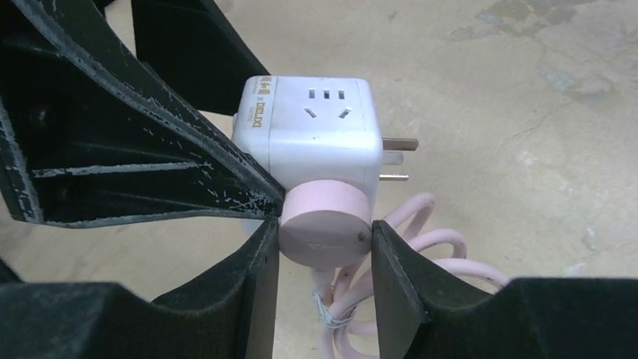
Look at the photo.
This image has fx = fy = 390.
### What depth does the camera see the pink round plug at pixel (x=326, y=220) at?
Estimated at 0.134 meters.

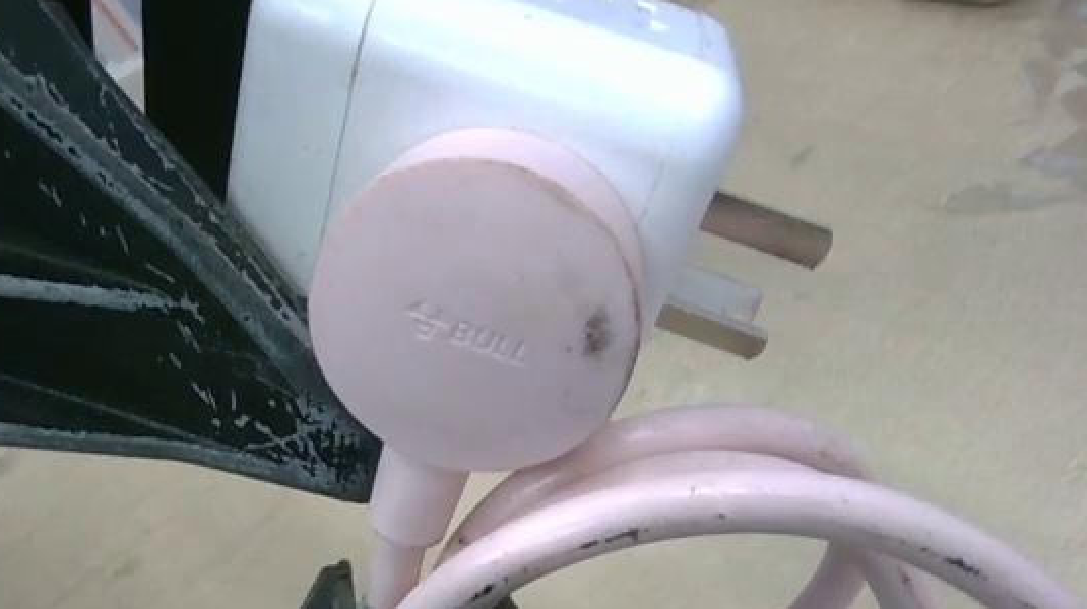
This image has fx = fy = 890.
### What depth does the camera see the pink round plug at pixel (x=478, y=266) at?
Estimated at 0.091 meters.

